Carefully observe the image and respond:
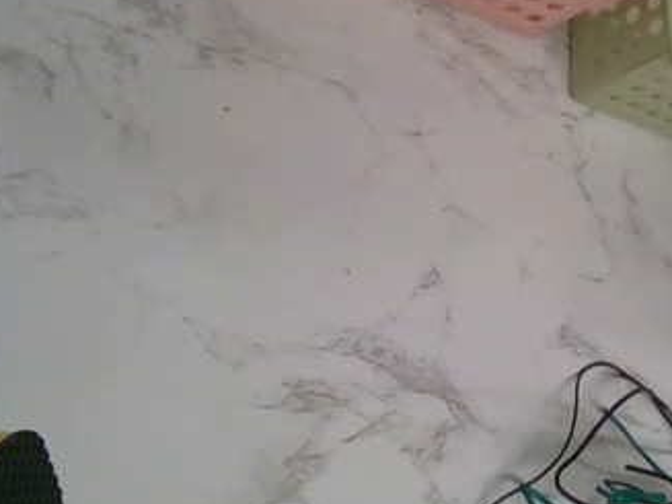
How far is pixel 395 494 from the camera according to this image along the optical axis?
345mm

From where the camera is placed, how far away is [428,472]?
1.163 ft

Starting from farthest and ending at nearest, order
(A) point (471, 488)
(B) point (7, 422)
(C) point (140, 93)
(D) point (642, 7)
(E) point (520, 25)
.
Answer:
(E) point (520, 25)
(D) point (642, 7)
(A) point (471, 488)
(C) point (140, 93)
(B) point (7, 422)

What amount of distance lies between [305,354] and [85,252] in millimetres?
95

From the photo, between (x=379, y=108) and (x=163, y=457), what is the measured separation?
182 mm

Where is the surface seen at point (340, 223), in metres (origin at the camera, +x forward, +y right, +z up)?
(0.359, 0.003, 0.013)

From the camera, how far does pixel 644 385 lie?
0.42 metres

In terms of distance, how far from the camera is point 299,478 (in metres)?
0.33

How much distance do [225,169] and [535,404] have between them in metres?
0.19

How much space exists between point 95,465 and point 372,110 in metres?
0.19

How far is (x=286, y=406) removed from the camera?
1.088 ft

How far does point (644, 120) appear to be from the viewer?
45.0 centimetres

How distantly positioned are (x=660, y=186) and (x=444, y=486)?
23.0 cm

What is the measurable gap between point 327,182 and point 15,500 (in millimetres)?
275

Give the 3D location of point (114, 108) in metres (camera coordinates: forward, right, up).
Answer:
(0.325, -0.085, 0.056)

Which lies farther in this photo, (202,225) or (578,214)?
(578,214)

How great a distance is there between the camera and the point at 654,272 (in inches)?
17.48

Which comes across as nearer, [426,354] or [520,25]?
[426,354]

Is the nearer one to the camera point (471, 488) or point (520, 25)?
point (471, 488)

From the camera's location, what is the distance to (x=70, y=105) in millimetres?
318

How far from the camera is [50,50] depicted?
31.9 centimetres

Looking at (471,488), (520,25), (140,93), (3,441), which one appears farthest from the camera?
(520,25)

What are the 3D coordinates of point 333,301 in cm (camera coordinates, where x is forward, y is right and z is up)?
(35.0, 0.0, -2.1)
